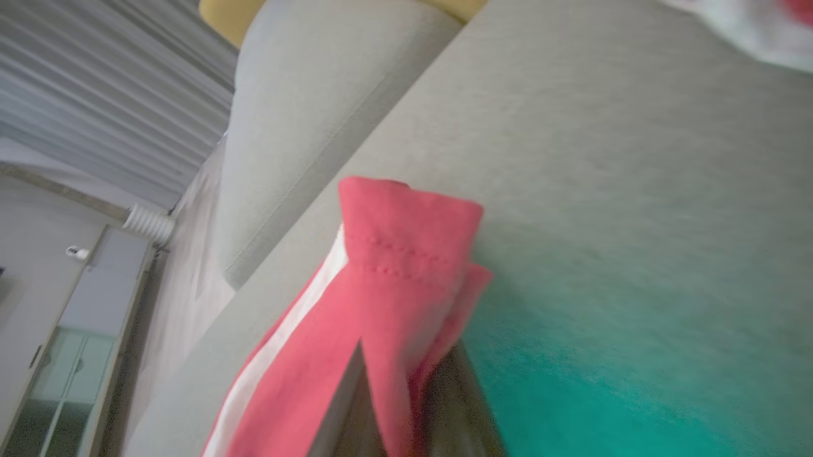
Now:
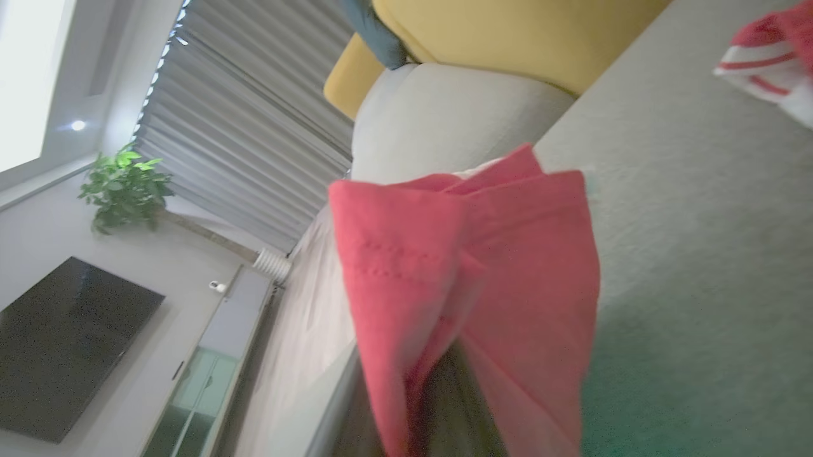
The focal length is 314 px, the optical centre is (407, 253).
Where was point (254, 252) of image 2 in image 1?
[123, 210]
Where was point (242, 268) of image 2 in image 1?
[109, 228]
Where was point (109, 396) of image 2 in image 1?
out of view
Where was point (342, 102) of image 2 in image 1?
[222, 21]
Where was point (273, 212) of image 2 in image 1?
[145, 160]
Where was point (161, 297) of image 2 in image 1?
[1, 269]
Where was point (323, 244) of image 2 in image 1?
[212, 198]
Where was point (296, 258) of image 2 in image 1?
[181, 215]
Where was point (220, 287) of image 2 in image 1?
[81, 253]
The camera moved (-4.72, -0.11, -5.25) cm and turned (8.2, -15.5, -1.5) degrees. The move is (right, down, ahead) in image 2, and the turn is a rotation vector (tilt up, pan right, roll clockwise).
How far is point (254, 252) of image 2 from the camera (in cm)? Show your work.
Same point in image 1: (123, 210)
Lens distortion: too large to triangulate
Depth ~ 345.4 cm
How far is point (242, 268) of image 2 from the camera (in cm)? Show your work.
Same point in image 1: (109, 228)
Lens distortion: too large to triangulate
Depth ~ 300.0 cm
